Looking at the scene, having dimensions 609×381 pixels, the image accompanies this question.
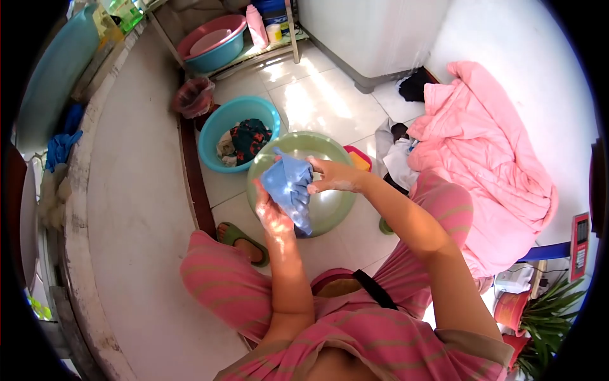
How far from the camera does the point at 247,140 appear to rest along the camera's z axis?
77.0cm

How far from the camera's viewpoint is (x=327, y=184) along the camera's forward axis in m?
0.358

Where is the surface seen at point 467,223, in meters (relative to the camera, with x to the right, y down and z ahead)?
(0.339, 0.073, 0.299)

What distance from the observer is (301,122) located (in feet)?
2.933

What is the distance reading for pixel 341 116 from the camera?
0.888 m

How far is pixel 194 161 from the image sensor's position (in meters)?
0.844

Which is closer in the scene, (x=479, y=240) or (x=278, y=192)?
(x=278, y=192)

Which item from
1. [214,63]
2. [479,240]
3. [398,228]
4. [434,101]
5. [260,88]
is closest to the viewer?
[398,228]

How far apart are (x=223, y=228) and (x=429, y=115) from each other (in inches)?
38.60

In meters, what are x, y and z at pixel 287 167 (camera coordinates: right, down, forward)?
(-0.032, -0.037, 0.345)

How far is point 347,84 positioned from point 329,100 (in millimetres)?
162

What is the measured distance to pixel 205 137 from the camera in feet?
2.509

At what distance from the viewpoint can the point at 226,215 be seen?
82.3 cm

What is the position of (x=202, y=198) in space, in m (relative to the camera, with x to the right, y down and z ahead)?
(-0.461, 0.047, 0.790)

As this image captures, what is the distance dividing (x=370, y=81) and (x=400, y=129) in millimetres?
288

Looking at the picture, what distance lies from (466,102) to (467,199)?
1.578 feet

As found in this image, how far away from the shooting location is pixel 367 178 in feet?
1.153

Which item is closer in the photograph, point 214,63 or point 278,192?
point 278,192

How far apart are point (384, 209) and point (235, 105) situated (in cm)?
77.1

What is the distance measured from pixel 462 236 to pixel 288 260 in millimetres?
373

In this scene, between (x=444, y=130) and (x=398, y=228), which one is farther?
(x=444, y=130)

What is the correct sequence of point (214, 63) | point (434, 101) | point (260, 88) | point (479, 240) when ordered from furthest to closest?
1. point (260, 88)
2. point (214, 63)
3. point (434, 101)
4. point (479, 240)

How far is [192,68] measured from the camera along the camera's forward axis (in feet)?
2.461
